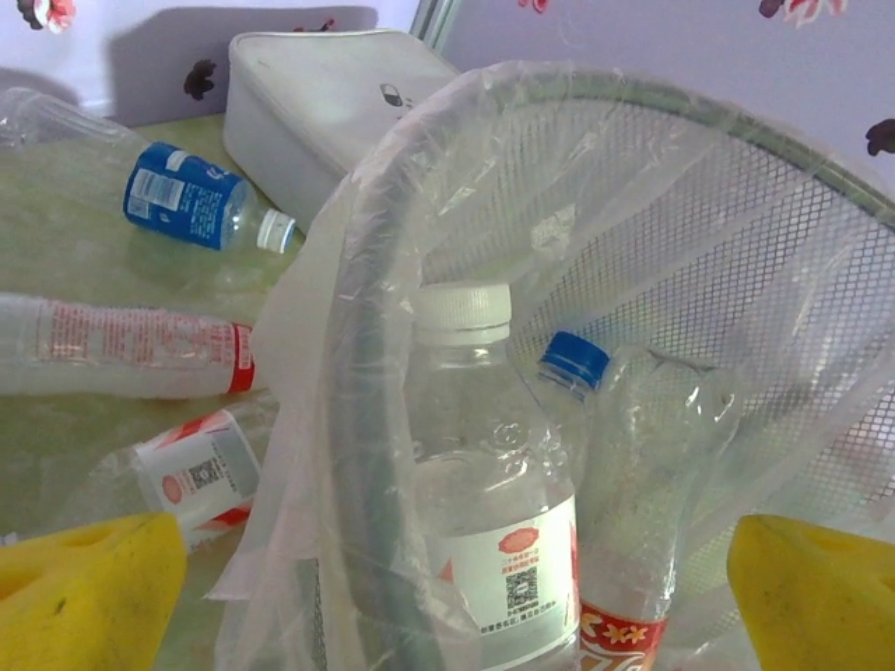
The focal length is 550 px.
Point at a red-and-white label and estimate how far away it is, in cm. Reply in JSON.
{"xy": [200, 467], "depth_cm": 27.5}
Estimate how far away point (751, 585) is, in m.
0.088
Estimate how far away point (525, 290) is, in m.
0.257
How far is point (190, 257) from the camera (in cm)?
42.7
